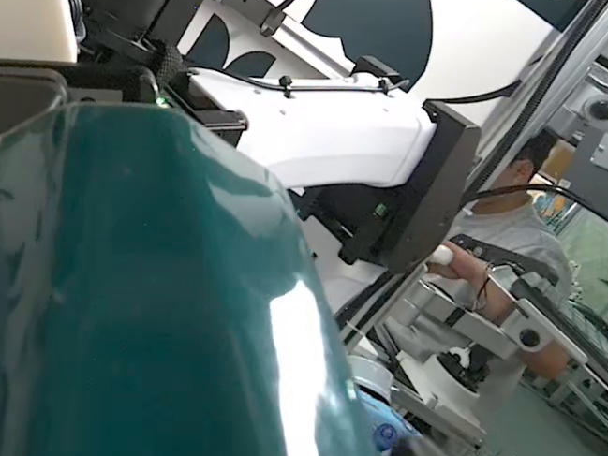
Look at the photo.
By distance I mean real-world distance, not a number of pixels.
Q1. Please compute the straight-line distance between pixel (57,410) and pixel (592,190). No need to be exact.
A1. I get 90 cm.

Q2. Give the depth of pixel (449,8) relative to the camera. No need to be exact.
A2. It's about 82 cm away.

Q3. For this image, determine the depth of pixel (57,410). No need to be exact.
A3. 6 cm from the camera.

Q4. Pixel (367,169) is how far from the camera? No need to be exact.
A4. Somewhere near 41 cm.

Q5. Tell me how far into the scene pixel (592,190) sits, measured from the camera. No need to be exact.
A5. Roughly 89 cm.

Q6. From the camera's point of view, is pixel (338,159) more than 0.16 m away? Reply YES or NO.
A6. YES

